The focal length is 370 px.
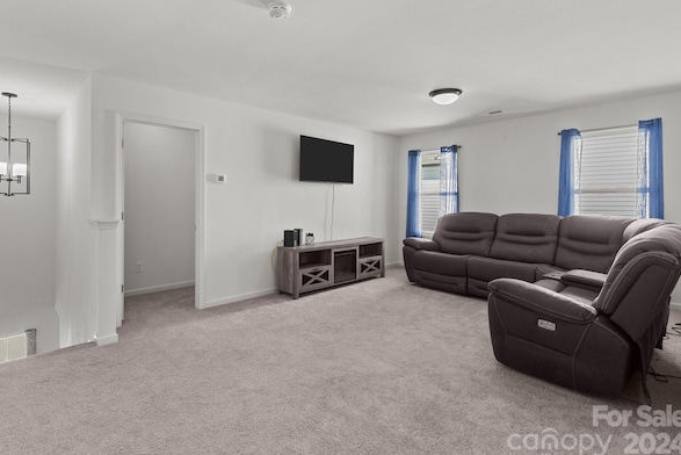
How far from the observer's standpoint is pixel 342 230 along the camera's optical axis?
19.5ft

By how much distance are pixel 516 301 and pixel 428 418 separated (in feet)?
3.17

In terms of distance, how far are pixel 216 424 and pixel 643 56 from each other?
412 cm

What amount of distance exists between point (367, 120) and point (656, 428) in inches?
178

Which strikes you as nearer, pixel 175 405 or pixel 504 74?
pixel 175 405

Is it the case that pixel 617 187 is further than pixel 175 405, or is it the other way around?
pixel 617 187

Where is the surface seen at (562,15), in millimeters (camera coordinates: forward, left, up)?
(2329, -1409, 1346)

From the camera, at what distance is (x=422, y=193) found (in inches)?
256

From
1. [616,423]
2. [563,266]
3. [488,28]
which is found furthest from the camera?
[563,266]

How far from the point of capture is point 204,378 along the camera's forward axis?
249cm

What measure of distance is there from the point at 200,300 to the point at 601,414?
371cm

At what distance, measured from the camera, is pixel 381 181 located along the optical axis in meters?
6.60

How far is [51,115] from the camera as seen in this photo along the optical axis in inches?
201

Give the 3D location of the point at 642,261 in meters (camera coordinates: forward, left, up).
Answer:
(2.00, -1.64, -0.19)

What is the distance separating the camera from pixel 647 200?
4.15 meters

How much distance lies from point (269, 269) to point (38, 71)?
3.07 meters

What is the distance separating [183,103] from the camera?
3.99 meters

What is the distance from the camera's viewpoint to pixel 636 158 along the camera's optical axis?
4.32 meters

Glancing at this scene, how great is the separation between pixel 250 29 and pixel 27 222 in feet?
16.4

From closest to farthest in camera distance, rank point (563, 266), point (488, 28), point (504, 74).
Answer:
1. point (488, 28)
2. point (504, 74)
3. point (563, 266)

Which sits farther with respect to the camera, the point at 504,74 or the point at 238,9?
the point at 504,74

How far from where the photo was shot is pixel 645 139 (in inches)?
164

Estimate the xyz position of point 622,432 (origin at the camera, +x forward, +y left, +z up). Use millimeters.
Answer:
(1932, -1478, -1074)
